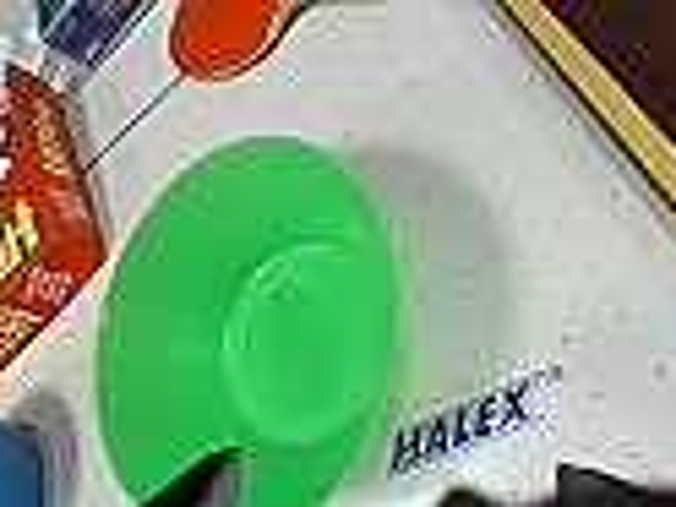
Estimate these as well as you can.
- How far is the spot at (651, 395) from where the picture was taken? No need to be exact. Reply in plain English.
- It's about 0.20 m away.
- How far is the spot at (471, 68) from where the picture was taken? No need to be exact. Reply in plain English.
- It's about 0.28 m away.
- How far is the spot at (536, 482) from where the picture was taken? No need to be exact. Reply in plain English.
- It's about 0.21 m away.
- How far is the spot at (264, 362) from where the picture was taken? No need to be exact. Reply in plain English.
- It's about 0.30 m away.
